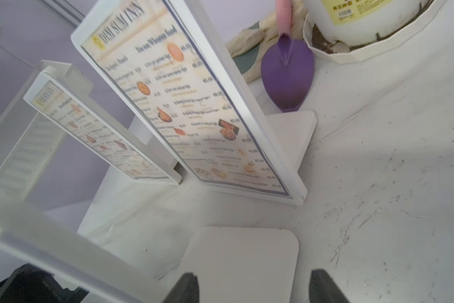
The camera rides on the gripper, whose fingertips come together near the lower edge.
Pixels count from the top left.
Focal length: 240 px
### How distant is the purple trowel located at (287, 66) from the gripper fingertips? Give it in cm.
Estimated at 26.9 cm.

